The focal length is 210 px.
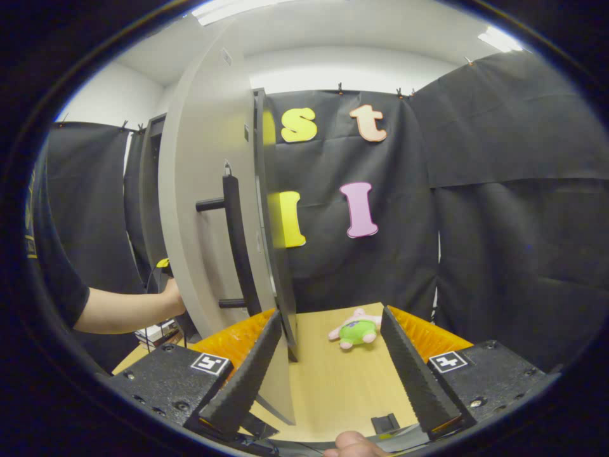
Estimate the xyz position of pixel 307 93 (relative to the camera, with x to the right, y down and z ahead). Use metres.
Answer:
(-0.006, -0.895, 0.948)

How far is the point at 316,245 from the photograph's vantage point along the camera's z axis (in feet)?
3.269

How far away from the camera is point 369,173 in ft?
3.156

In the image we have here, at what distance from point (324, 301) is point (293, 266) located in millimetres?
274

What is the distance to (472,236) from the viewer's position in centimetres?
68.8

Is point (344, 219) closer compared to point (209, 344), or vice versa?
point (209, 344)

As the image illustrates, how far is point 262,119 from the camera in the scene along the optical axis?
0.462 metres

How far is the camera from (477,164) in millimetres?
590

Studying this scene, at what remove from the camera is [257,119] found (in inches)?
18.02

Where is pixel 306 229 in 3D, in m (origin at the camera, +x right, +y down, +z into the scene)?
(0.010, 0.005, 0.996)

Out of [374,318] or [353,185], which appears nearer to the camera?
[374,318]

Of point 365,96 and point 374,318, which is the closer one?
point 374,318

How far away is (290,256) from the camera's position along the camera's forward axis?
1.000 meters

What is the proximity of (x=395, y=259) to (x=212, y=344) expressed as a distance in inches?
41.33

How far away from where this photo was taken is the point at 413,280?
0.984 metres

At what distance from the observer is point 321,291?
1.009m

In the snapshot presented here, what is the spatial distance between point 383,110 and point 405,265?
1010 mm

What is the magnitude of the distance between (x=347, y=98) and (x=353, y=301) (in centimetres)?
132.7

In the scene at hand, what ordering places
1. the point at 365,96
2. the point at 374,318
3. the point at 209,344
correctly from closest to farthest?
the point at 209,344, the point at 374,318, the point at 365,96

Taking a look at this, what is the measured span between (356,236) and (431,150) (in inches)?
26.28

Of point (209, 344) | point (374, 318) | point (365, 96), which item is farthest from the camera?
point (365, 96)

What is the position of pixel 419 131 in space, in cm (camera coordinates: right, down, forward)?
(62.7, -63.0, 89.0)

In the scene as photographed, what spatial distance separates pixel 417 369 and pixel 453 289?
110.1 cm
